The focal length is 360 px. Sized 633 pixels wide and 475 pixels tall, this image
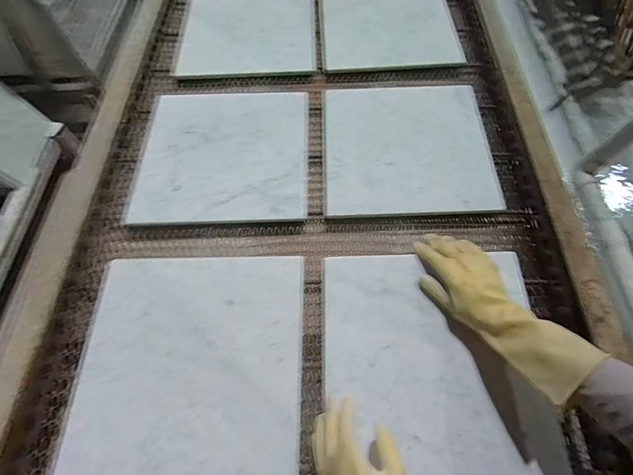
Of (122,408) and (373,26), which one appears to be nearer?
(122,408)

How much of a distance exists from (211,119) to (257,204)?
223 mm

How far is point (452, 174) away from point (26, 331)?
704 millimetres

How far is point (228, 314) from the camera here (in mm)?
535

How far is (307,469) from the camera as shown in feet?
1.521

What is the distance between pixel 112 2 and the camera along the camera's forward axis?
1.663m

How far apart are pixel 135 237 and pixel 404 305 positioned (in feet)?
1.498

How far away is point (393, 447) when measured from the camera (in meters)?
0.405

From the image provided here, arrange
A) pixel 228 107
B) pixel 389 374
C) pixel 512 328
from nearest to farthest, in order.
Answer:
pixel 512 328, pixel 389 374, pixel 228 107

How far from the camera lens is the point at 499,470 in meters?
0.425

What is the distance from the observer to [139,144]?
2.359 feet

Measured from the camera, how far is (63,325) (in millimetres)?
562

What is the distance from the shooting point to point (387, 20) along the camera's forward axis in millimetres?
843

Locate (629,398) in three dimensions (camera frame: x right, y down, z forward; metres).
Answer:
(0.309, 0.159, 0.332)

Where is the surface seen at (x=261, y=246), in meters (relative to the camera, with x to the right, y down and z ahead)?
(-0.090, 0.015, 0.609)

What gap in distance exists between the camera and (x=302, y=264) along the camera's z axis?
56.8cm

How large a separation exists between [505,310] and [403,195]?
0.252 metres

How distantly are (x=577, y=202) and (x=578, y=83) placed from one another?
0.732 m

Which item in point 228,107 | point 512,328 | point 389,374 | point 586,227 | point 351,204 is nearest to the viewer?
point 512,328

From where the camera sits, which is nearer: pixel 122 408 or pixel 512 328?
pixel 512 328

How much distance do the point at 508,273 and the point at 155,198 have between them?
0.594 meters

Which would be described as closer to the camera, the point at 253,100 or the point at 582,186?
the point at 253,100

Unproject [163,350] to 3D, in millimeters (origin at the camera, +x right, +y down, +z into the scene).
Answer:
(-214, 160, 523)
